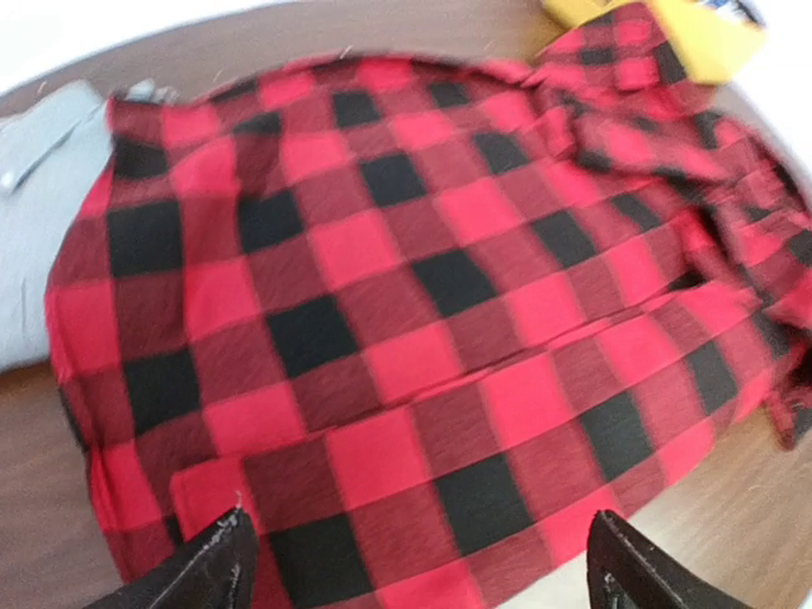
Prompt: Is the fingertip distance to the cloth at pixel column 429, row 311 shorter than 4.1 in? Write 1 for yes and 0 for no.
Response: 0

